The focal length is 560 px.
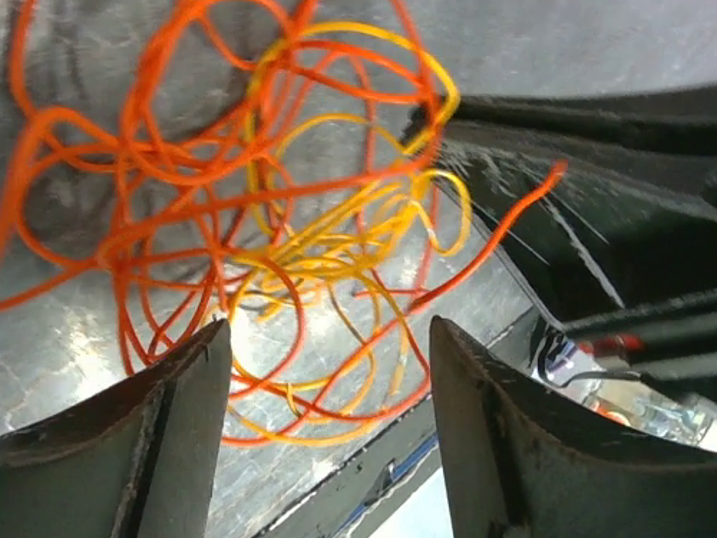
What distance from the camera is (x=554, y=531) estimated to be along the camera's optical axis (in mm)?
67

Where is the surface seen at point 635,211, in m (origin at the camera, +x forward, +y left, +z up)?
(0.151, -0.074, 0.015)

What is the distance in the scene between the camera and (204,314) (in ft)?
0.554

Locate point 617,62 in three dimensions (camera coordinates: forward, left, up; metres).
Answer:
(0.339, -0.155, 0.124)

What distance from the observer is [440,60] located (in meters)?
0.202

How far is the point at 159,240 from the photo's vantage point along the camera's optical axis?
145mm

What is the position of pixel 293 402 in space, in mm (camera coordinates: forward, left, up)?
(231, 27, -55)

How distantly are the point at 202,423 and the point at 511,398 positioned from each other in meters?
0.062

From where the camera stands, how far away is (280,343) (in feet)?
0.691

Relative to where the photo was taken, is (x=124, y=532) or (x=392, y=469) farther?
(x=392, y=469)

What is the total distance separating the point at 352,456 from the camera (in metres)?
0.318

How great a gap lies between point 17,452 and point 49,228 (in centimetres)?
7.3

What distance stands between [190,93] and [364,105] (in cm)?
6.7

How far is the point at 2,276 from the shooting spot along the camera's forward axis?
118mm

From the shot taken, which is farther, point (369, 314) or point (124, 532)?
point (369, 314)

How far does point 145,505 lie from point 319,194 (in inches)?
4.80

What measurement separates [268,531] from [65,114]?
0.788ft

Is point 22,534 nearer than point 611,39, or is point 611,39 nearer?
point 22,534

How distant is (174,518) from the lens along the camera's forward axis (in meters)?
0.095

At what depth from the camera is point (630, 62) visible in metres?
0.355

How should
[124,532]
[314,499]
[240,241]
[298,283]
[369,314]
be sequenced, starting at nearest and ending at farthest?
[124,532] < [240,241] < [298,283] < [369,314] < [314,499]

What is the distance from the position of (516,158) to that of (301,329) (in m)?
0.100

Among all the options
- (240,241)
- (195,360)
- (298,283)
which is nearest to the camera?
(195,360)
